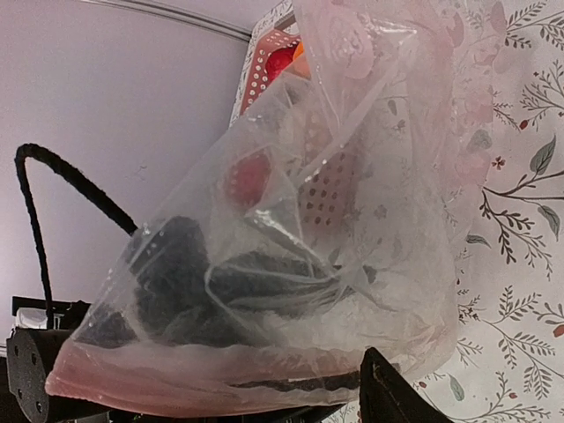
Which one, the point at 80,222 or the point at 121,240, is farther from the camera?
the point at 121,240

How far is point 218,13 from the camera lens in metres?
0.691

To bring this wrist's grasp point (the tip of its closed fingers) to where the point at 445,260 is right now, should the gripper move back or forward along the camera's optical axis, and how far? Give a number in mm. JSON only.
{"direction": "forward", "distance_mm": 117}

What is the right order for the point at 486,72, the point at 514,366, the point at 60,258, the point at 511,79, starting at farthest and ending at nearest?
1. the point at 60,258
2. the point at 486,72
3. the point at 511,79
4. the point at 514,366

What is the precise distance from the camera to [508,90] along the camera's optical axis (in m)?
0.184

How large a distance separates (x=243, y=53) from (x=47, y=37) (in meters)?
0.575

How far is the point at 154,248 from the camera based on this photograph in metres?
0.095

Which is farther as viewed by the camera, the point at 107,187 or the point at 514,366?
the point at 107,187

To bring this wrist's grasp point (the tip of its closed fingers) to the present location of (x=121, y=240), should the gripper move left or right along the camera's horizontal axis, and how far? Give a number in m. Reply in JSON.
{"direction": "left", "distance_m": 0.437}

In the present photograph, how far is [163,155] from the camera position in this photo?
751 millimetres

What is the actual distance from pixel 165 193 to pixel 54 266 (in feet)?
1.248

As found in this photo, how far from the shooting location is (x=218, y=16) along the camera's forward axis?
0.704m

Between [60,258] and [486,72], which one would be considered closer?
[486,72]

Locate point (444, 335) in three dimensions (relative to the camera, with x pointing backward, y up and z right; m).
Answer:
(-0.203, -0.100, 0.129)

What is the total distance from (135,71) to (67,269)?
0.558m

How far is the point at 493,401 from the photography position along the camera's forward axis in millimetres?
159

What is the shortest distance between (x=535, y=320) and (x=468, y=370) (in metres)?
0.069

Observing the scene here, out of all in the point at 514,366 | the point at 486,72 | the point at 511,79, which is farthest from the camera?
the point at 486,72

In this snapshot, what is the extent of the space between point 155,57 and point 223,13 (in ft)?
0.720

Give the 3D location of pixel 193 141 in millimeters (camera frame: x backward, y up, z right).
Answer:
(-785, 188, -247)

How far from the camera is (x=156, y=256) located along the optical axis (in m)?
0.095

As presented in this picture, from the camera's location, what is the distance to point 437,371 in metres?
0.209

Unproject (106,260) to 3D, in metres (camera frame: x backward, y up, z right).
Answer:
(-0.710, -0.136, -0.480)

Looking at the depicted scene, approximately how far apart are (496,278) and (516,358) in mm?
65

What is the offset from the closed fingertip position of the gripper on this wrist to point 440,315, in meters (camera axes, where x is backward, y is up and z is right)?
(-0.112, -0.031, 0.122)

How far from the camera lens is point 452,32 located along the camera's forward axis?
22.4 centimetres

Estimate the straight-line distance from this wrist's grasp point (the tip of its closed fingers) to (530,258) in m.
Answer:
0.188
